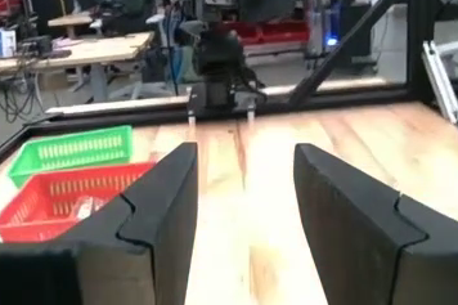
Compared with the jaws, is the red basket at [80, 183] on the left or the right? left
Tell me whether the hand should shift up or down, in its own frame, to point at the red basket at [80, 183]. down
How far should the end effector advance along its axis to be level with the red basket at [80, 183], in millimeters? 325
